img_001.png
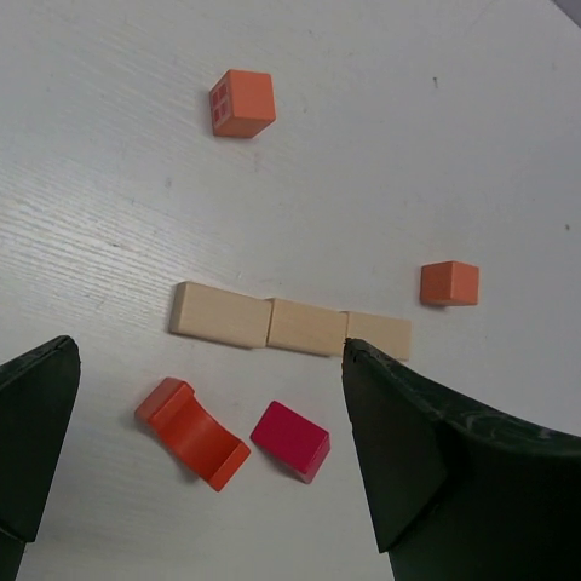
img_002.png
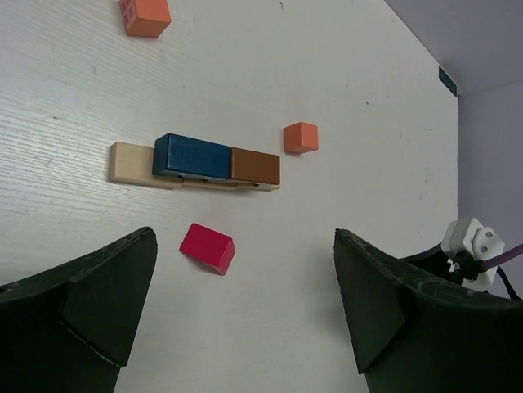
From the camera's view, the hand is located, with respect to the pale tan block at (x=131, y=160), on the right.
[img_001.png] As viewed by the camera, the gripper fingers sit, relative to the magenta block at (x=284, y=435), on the left.
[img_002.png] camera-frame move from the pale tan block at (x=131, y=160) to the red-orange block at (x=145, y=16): 0.011 metres right, 0.117 metres up and 0.000 metres back
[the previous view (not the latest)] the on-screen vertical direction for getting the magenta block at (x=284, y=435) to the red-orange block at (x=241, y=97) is up
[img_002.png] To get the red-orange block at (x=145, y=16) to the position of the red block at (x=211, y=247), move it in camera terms 0.049 metres right, 0.193 metres down and 0.036 metres forward.
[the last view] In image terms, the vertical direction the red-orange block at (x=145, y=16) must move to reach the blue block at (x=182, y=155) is down.
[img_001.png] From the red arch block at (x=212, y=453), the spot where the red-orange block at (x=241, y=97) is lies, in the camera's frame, 0.017 metres right, 0.208 metres up and 0.012 metres forward.
